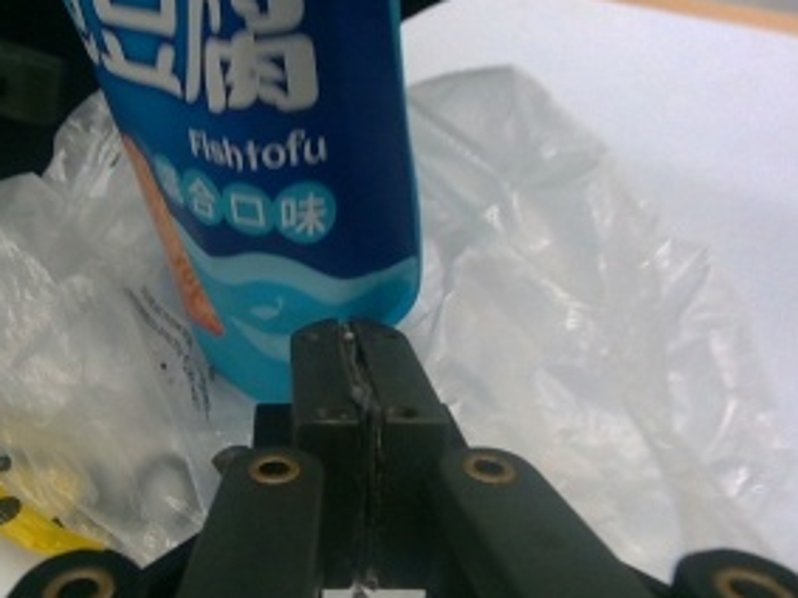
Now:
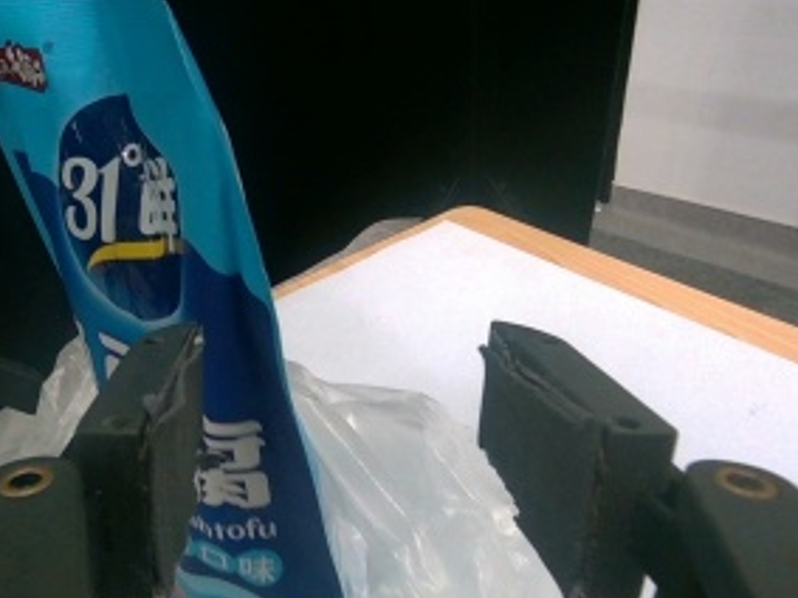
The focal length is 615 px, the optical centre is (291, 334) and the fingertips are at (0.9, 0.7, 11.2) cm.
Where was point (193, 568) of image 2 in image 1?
[221, 247]
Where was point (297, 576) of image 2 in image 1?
[354, 223]
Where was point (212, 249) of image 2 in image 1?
out of view
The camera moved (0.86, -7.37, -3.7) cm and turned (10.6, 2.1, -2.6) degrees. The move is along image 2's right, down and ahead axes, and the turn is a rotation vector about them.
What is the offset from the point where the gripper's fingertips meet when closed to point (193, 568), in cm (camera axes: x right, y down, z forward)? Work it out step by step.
Same point in image 1: (221, 247)
Lens distortion: small
Without the rotation = (221, 247) rotated by (-10.6, -2.1, 2.6) degrees = (200, 358)
Parallax in y = 358 - 568 = -210 px
Pixels from centre = 358 - 334 = 24 px
Depth = (focal length * move down - pixels from centre * move ahead) / parallax = (615 * (-7.37) - 24 * (-3.7)) / (-210) = (-4532.55 - (-88.8)) / (-210) = -4443.75 / (-210) = 21.2 cm
Right of the camera = (x - centre x) * depth / focal length = (193 - 291) * 21.2 / 615 = -3.4 cm
Down from the camera = (y - centre y) * depth / focal length = (568 - 334) * 21.2 / 615 = 8.1 cm
Offset = (right, down, depth) - fingertips = (-3.4, 8.1, 21.2) - (0.9, 0.7, 11.2) = (-4.3, 7.4, 10.0) cm
Between the fingers? no
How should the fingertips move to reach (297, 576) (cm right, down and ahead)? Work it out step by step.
Same point in image 1: (354, 223)
Lens distortion: small
Without the rotation = (354, 223) rotated by (-10.6, -2.1, 2.6) degrees = (333, 340)
Parallax in y = 340 - 576 = -236 px
Pixels from centre = 340 - 334 = 6 px
Depth = (focal length * move down - pixels from centre * move ahead) / parallax = (615 * (-7.37) - 6 * (-3.7)) / (-236) = (-4532.55 - (-22.2)) / (-236) = -4510.35 / (-236) = 19.1 cm
Right of the camera = (x - centre x) * depth / focal length = (297 - 291) * 19.1 / 615 = 0.2 cm
Down from the camera = (y - centre y) * depth / focal length = (576 - 334) * 19.1 / 615 = 7.5 cm
Offset = (right, down, depth) - fingertips = (0.2, 7.5, 19.1) - (0.9, 0.7, 11.2) = (-0.7, 6.8, 7.9) cm
Between the fingers? no
